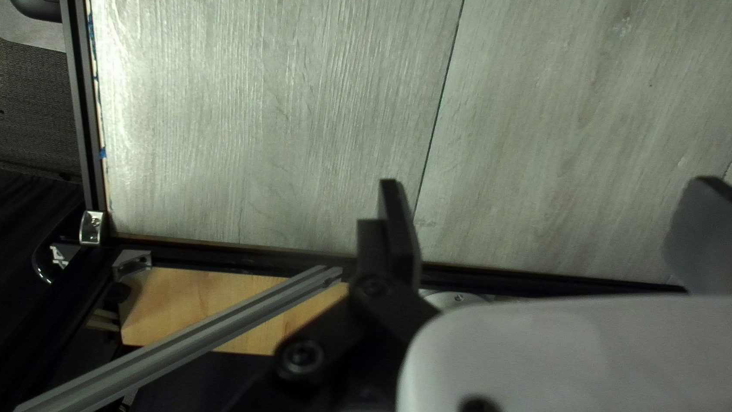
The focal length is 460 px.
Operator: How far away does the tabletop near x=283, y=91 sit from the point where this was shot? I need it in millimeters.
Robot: around 415 mm
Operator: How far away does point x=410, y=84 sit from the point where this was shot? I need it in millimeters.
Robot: around 420 mm
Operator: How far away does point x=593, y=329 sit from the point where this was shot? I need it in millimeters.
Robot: around 80 mm
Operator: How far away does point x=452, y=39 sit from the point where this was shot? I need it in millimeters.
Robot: around 404 mm
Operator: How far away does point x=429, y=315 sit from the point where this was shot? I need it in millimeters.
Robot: around 97 mm
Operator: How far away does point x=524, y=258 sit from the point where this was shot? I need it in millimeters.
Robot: around 523 mm
